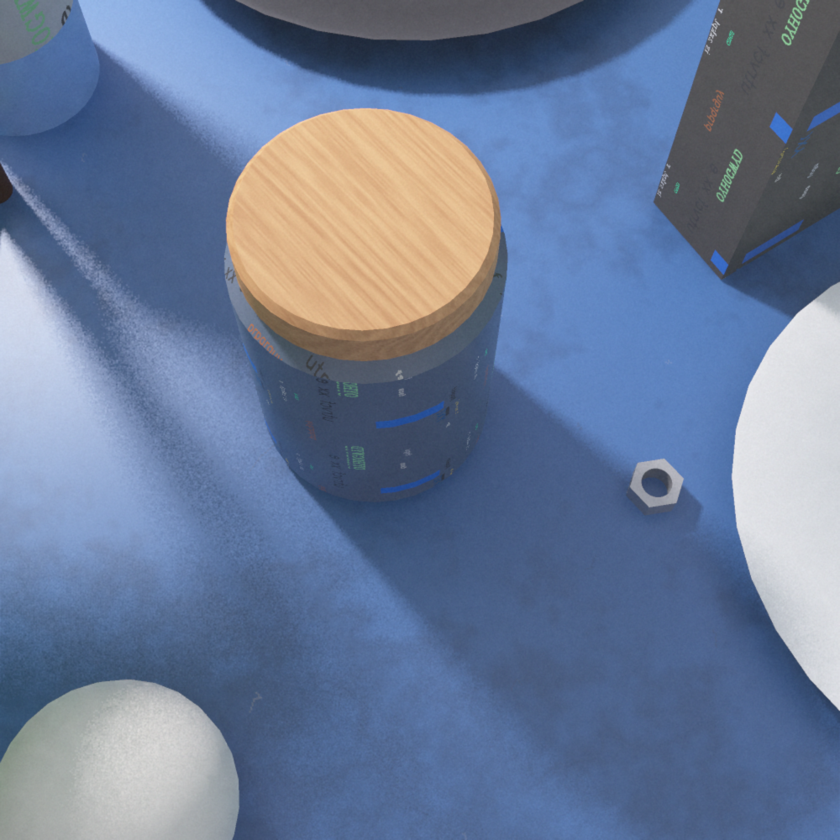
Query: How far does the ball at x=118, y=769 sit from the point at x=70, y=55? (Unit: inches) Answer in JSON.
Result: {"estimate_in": 10.7}
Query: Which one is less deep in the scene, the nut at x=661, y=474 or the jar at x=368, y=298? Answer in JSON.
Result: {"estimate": "jar"}
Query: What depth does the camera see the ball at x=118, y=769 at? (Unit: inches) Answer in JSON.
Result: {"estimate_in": 11.6}
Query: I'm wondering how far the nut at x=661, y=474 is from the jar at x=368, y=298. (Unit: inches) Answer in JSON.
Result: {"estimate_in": 5.8}
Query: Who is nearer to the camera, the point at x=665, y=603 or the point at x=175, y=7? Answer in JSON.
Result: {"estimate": "point at x=665, y=603"}
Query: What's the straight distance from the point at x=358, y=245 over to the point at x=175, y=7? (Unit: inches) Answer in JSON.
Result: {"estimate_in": 9.3}
